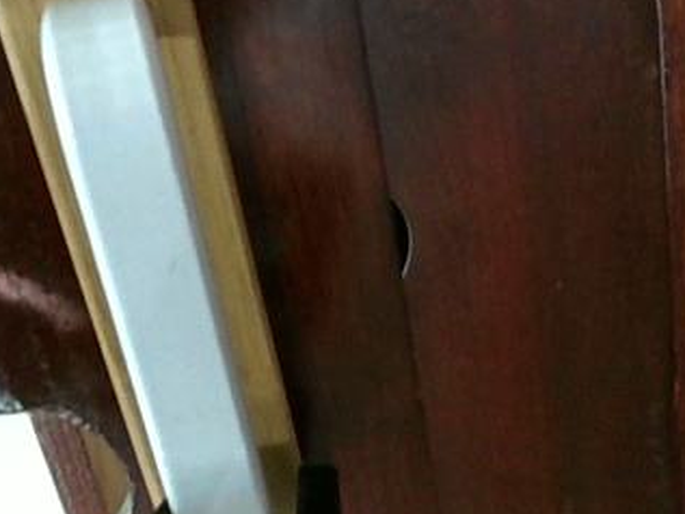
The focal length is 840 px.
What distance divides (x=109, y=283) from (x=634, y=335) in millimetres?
199

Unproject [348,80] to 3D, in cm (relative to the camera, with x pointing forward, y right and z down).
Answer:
(20.8, 0.2, -4.4)

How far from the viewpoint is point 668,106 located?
24.4cm

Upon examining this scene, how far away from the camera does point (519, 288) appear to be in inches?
10.11

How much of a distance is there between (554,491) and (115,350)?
0.19 meters

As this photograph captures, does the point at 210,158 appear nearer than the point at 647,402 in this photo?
Yes

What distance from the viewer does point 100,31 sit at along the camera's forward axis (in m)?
0.11

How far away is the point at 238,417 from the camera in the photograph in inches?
4.99

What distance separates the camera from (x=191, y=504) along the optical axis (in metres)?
0.13

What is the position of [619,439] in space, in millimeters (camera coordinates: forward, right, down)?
(286, 91, 60)

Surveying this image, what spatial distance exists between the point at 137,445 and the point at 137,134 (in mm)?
61

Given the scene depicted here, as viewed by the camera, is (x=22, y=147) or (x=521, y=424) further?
(x=521, y=424)

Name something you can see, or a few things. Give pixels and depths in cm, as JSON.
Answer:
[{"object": "white handle", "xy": [160, 322], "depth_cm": 12.0}]

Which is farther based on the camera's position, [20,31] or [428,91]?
[428,91]

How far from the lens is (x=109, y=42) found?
0.371 feet

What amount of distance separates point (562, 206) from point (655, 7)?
61mm

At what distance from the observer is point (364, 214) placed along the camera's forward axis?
22.2cm

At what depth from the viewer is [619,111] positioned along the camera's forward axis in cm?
24.2
